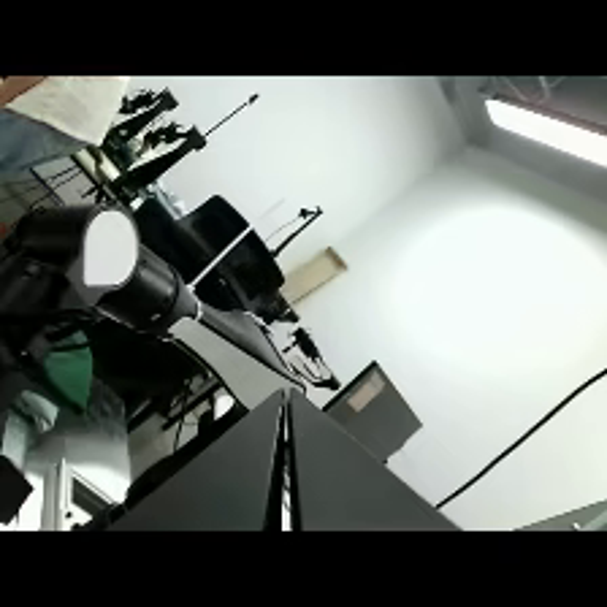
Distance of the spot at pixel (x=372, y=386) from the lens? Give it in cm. The distance between the lens and the spot at pixel (x=372, y=386) is 168 cm.
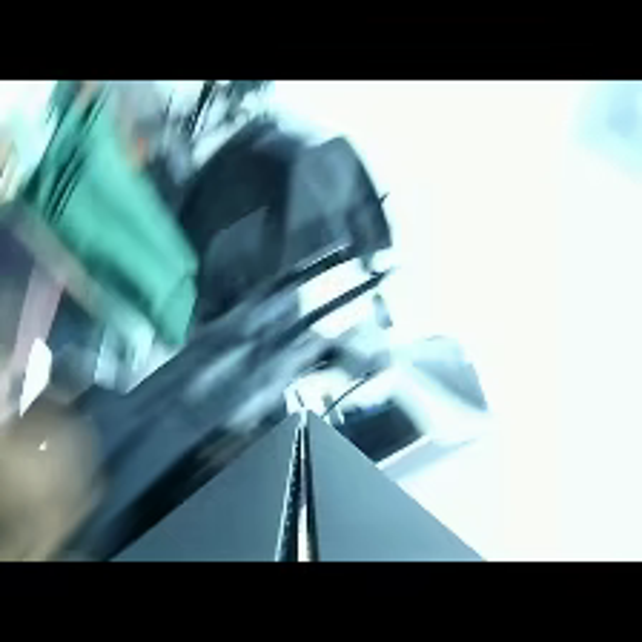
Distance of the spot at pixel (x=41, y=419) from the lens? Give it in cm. The distance between the lens and the spot at pixel (x=41, y=419) is 67 cm.
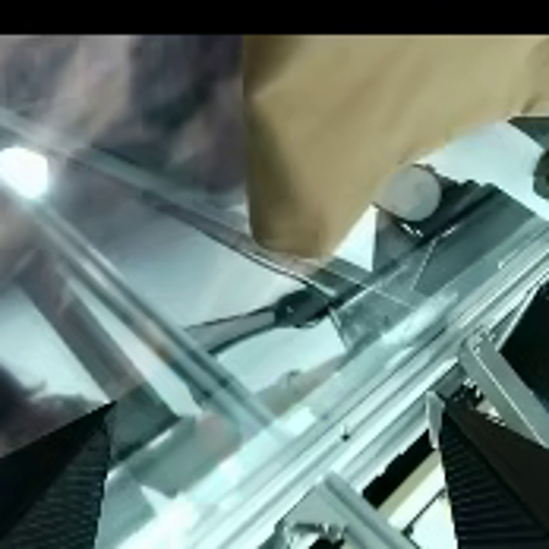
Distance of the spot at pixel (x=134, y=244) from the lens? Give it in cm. The distance between the lens and the spot at pixel (x=134, y=244) is 25 cm.
